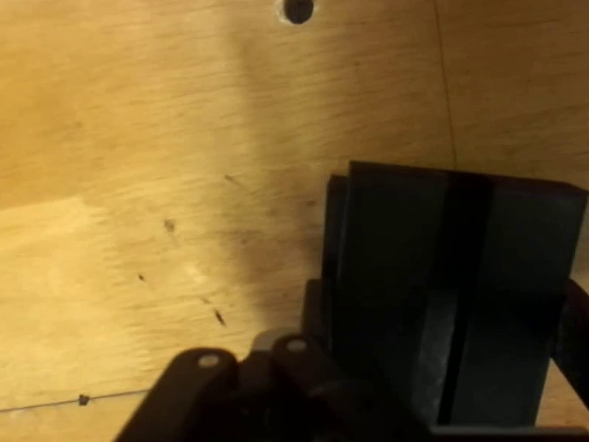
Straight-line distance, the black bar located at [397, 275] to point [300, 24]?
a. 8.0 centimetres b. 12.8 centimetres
a

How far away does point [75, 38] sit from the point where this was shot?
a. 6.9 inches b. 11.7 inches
a

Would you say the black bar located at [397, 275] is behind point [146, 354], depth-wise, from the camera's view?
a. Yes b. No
b

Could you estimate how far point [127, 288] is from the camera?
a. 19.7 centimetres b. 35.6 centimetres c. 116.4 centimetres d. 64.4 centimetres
a

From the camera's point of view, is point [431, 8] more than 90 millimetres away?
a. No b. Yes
b

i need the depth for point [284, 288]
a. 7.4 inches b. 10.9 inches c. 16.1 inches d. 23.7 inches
a

